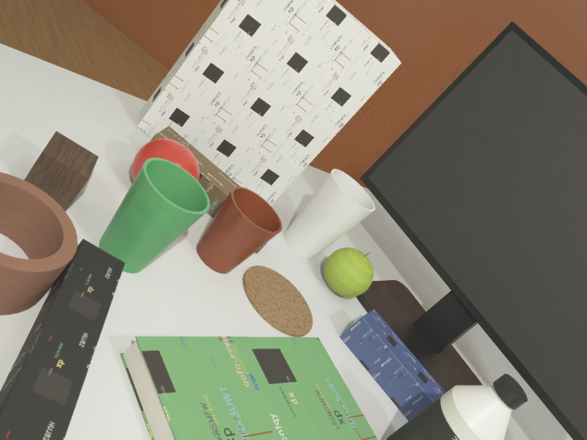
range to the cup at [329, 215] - 77.6 cm
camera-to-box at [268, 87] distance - 74.5 cm
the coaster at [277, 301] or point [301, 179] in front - The coaster at [277, 301]
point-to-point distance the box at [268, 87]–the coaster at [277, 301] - 26.5 cm
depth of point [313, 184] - 105.9 cm
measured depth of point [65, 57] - 249.2 cm
